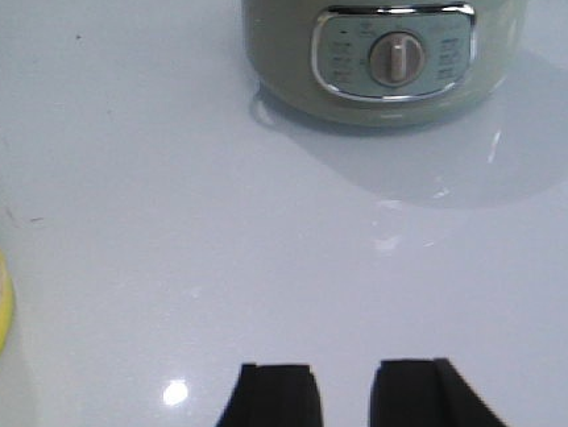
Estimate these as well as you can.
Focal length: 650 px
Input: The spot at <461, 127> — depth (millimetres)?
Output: Roughly 553 mm.
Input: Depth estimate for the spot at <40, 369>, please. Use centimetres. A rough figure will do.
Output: Roughly 41 cm.
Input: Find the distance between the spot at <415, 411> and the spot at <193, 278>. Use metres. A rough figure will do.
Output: Roughly 0.36 m.
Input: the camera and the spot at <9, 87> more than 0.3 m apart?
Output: Yes.
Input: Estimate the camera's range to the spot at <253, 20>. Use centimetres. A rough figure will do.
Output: Roughly 53 cm.
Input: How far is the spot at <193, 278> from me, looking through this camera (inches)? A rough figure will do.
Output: Roughly 18 in.
